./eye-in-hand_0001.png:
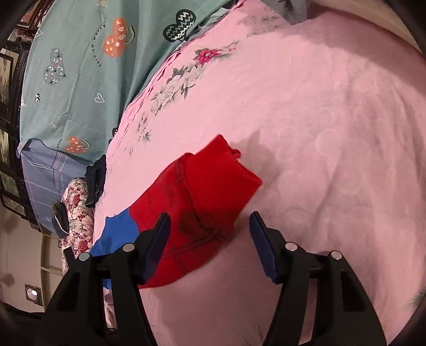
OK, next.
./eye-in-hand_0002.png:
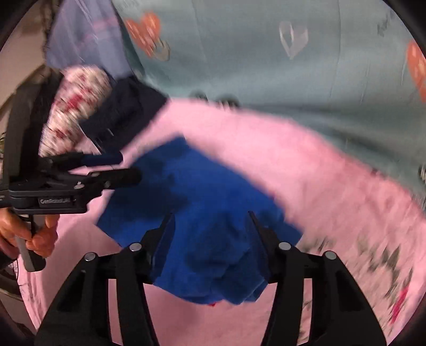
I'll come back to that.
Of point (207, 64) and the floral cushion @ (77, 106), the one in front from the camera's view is point (207, 64).
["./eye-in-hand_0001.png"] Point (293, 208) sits 10.2 cm from the camera.
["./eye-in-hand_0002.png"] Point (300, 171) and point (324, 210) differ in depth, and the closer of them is point (324, 210).
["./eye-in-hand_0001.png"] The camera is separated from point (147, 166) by 31.5 cm.
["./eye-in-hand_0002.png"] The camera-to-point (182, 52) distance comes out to 26.3 cm.
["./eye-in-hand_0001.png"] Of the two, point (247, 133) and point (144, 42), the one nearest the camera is point (247, 133).
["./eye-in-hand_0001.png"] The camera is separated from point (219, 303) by 10.8 cm.
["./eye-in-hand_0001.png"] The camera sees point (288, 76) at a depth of 15.2 cm.
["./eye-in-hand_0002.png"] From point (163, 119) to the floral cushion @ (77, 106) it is 32.1 cm.
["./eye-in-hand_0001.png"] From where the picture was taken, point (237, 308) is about 9.7 cm away.
